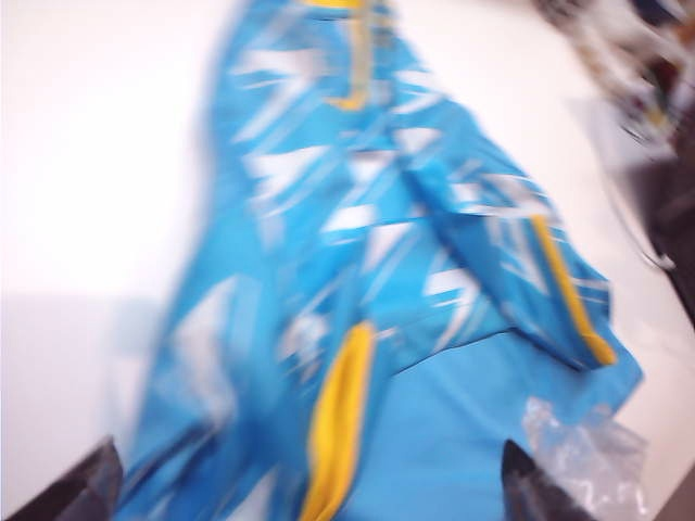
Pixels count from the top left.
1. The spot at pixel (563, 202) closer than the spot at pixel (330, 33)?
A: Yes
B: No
B
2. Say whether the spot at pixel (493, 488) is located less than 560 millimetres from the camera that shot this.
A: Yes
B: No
A
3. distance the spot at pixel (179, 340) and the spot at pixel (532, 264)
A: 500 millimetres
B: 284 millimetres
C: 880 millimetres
B
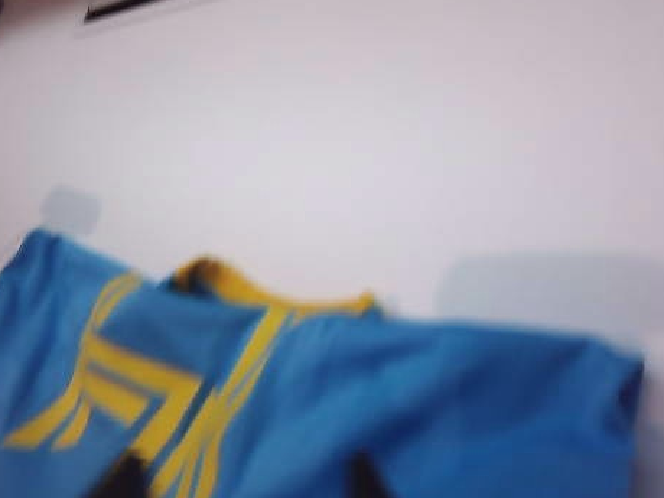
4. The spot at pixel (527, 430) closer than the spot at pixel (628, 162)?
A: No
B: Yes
B
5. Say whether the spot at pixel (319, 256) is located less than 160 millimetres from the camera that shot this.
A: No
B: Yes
A
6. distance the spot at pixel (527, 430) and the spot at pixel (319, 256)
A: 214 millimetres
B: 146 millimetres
B
